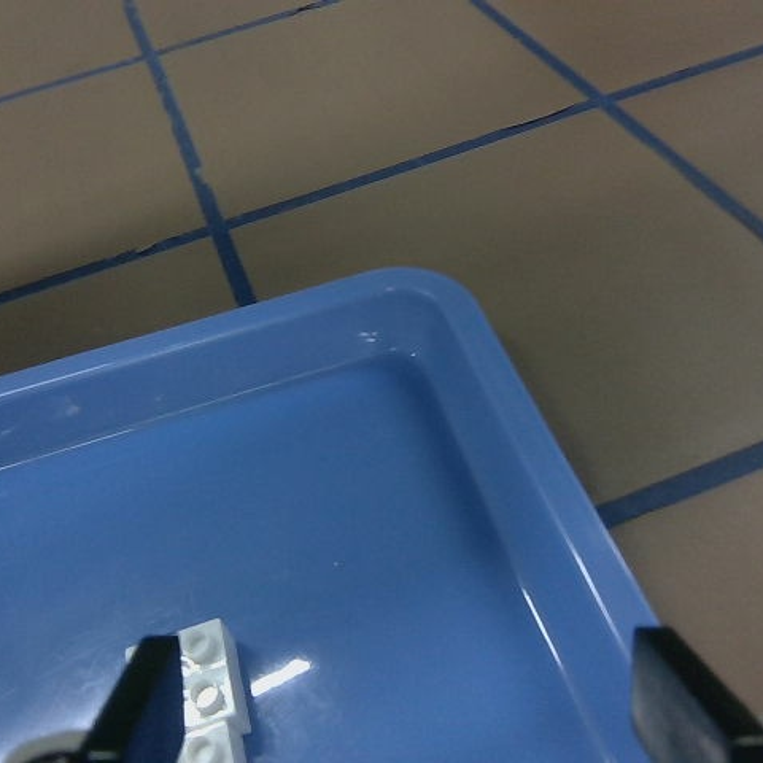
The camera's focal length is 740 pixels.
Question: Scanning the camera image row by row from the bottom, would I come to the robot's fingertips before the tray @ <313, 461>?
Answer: yes

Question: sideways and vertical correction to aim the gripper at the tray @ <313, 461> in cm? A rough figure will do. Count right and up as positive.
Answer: -3, 1

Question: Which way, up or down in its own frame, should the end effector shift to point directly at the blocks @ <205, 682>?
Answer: down

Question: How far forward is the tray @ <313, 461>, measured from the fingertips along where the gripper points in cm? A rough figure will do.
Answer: 14

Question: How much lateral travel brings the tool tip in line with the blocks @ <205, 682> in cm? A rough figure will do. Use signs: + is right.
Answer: -6

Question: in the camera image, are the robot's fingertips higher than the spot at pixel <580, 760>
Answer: yes

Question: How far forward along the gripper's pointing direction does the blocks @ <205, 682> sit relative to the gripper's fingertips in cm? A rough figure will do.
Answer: 7

